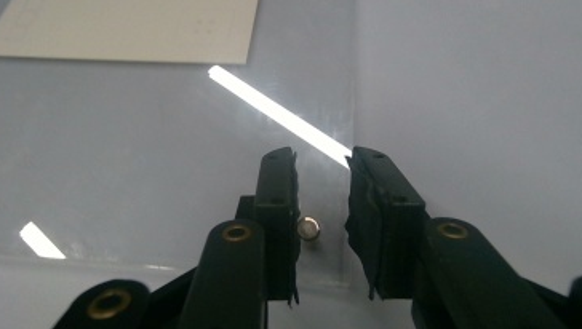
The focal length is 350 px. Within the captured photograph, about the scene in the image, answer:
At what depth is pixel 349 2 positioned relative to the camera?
0.561 ft

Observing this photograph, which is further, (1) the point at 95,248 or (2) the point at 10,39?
(2) the point at 10,39

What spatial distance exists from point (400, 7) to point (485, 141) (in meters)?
0.079

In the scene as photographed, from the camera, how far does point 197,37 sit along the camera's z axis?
167mm

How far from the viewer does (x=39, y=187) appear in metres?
0.139

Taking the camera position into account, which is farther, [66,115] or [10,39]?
[10,39]

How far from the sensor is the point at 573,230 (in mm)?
120

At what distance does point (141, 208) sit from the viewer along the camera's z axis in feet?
0.436

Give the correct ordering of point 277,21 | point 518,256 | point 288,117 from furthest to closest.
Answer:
point 277,21 > point 288,117 > point 518,256

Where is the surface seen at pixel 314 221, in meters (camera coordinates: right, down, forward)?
(0.007, 0.018, 0.112)

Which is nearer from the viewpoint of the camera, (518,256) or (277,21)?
(518,256)

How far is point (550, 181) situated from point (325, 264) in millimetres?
89

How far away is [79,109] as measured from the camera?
6.04 inches

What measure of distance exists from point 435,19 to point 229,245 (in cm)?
15.2

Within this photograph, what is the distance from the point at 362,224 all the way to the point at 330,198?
0.106ft

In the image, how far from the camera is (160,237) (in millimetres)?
128

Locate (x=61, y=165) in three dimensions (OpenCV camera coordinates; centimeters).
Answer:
(-9.4, 0.0, 14.2)

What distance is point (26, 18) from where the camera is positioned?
179 millimetres

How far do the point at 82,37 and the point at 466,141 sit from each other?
0.607ft

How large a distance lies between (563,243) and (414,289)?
0.079 m

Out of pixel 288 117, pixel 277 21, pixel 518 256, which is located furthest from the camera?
pixel 277 21

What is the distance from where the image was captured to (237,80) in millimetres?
155

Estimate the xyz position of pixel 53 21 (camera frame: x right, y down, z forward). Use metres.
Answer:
(-0.123, -0.074, 0.177)
